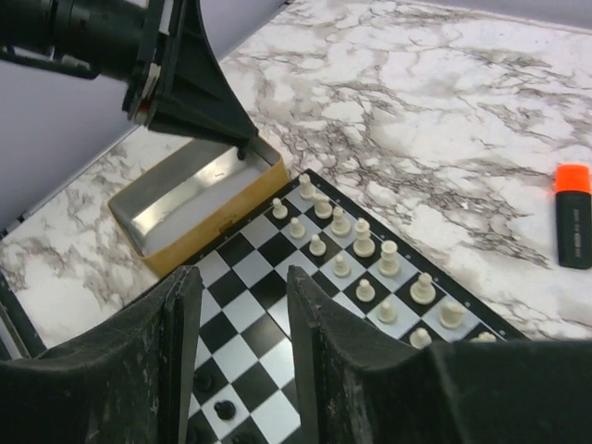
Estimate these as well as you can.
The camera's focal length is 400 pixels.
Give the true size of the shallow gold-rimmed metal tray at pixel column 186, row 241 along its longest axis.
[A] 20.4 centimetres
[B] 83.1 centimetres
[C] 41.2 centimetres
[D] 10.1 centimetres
A
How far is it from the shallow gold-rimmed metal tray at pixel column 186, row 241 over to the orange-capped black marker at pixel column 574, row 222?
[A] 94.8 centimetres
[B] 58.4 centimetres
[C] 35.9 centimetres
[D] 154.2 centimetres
C
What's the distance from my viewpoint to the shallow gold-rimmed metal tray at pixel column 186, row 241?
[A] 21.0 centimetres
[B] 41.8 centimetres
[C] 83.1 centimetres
B
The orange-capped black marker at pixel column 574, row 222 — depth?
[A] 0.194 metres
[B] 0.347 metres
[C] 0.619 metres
B
